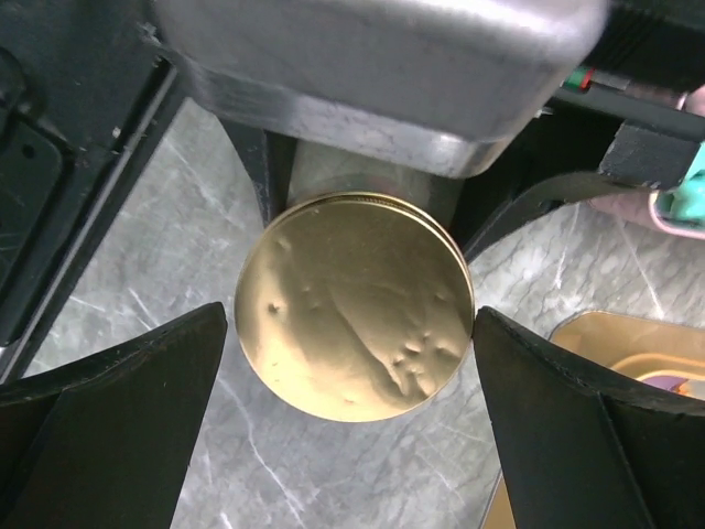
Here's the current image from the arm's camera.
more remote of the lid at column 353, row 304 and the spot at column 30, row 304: the spot at column 30, row 304
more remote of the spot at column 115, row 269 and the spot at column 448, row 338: the spot at column 115, row 269
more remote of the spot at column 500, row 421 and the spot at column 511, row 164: the spot at column 511, row 164
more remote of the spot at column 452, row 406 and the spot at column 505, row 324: the spot at column 452, row 406
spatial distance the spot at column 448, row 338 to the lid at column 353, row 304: 35 mm
